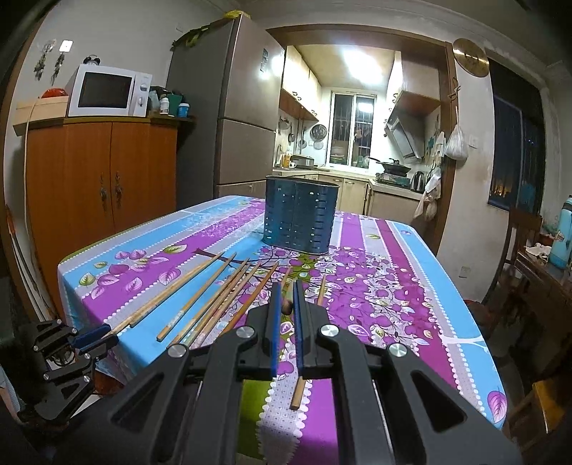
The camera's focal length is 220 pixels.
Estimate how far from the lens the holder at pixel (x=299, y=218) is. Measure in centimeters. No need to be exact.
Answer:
Around 43 centimeters.
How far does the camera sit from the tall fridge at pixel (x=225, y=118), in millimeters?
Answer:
Around 953 millimeters.
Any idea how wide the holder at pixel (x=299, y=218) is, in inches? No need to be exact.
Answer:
Around 6 inches.
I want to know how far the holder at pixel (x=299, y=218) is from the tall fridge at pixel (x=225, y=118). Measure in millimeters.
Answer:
Around 835 millimeters.
